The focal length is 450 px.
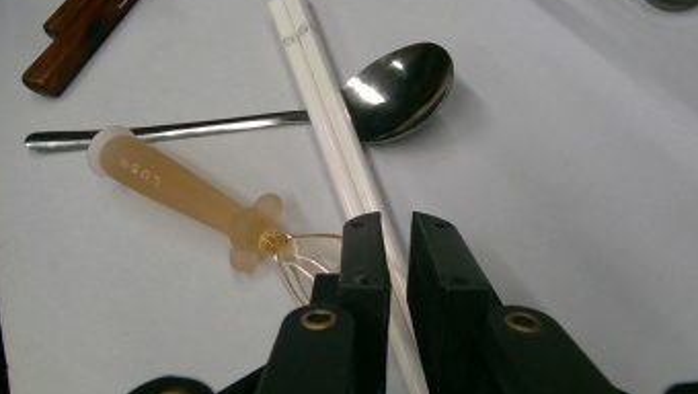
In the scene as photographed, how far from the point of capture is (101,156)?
0.167 meters

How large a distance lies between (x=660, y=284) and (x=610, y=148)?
0.046 meters

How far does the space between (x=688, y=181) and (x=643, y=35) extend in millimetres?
61

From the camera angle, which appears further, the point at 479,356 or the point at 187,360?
the point at 187,360

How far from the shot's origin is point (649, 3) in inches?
6.63

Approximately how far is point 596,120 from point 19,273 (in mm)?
215

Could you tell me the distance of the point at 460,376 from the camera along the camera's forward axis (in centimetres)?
7.2

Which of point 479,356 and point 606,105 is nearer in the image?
point 479,356

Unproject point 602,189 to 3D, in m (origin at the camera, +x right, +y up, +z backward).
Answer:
(0.079, 0.002, -0.138)

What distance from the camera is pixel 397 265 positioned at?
0.420ft

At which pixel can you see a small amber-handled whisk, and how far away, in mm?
[171,193], 153 mm

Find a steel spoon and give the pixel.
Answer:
(399,83)

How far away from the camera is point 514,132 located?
15.4 cm

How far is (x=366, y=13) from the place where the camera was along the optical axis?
198mm

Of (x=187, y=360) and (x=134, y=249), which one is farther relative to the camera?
(x=134, y=249)

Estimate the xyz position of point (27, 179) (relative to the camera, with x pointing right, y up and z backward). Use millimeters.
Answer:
(-137, 7, -190)

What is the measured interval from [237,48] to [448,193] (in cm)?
12.1

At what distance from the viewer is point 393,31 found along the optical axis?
0.620 feet

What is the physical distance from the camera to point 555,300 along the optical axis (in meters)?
0.124
